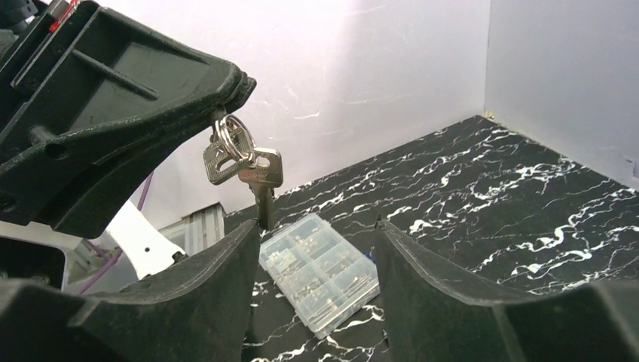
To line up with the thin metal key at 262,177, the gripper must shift left.
